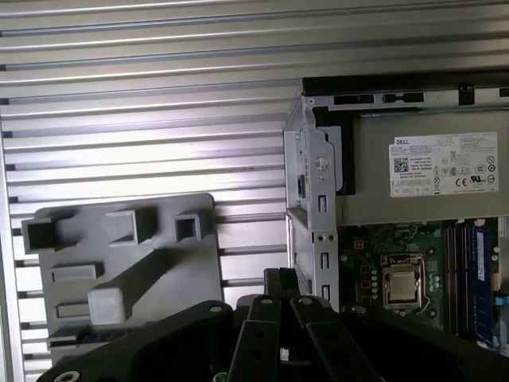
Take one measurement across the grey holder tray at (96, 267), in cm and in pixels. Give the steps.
True span ~ 21.9 cm
Edges: (43, 286), (217, 245)
Span in pixels = sqrt((217 - 43)**2 + (286 - 245)**2) = 179 px
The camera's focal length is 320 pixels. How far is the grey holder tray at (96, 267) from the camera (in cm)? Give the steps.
Distance from the camera = focal length * true span / span in pixels = 320 * 21.9 / 179 = 39.2 cm
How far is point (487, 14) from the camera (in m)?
0.359
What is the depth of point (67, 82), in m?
0.374
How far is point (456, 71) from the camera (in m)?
0.362
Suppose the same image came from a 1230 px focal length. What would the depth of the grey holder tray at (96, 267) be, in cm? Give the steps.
Distance from the camera = focal length * true span / span in pixels = 1230 * 21.9 / 179 = 150.5 cm
